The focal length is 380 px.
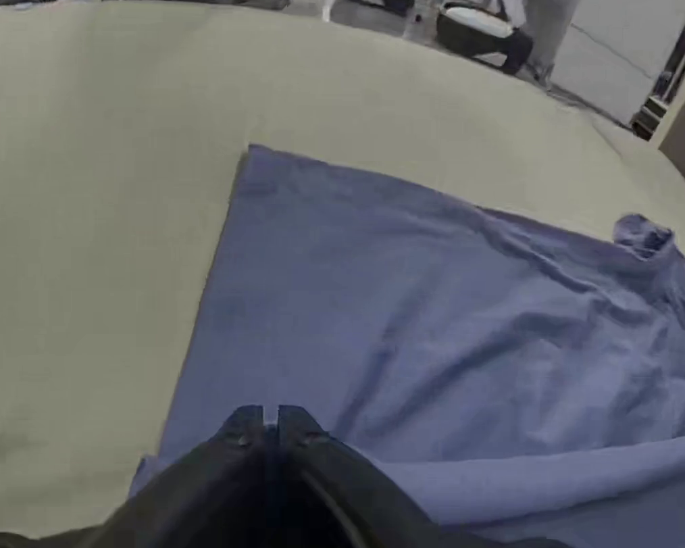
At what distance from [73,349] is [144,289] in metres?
0.061

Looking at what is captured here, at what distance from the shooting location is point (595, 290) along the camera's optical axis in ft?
1.125

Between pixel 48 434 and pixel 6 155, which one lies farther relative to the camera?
pixel 6 155

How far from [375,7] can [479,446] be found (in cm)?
358.1

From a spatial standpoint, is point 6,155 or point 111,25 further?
point 111,25

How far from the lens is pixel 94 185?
26.6 centimetres

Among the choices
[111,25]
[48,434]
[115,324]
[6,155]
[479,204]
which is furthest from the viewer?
[111,25]

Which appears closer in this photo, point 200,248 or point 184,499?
point 184,499

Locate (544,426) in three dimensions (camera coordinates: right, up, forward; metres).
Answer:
(0.144, -0.105, 0.236)

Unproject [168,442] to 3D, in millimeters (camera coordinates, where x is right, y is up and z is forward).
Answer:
(-87, -91, 175)

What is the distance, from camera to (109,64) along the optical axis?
1.302 feet

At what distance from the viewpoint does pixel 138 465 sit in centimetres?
16.3

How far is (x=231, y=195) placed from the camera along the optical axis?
299 mm

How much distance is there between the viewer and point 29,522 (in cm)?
12.2

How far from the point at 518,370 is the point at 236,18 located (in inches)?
28.11

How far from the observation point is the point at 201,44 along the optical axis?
48.7 centimetres

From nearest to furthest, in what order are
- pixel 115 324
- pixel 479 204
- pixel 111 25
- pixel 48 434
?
1. pixel 48 434
2. pixel 115 324
3. pixel 479 204
4. pixel 111 25

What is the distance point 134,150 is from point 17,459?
275 millimetres

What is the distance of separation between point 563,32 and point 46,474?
11.281 ft

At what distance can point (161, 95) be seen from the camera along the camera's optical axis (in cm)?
37.1

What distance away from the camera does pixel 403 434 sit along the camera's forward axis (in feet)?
0.693

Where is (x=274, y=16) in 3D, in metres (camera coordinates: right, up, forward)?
(-0.116, 0.514, 0.646)

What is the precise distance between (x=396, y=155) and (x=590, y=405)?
1.001 ft
